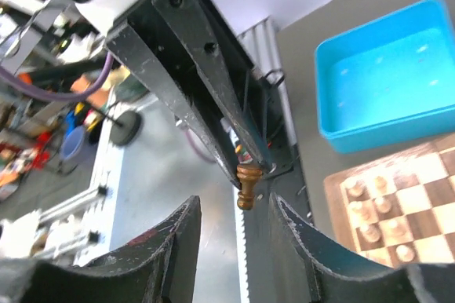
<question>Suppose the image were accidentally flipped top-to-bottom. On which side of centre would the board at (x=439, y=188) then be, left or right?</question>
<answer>Right</answer>
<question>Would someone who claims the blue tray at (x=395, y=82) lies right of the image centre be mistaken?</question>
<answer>No</answer>
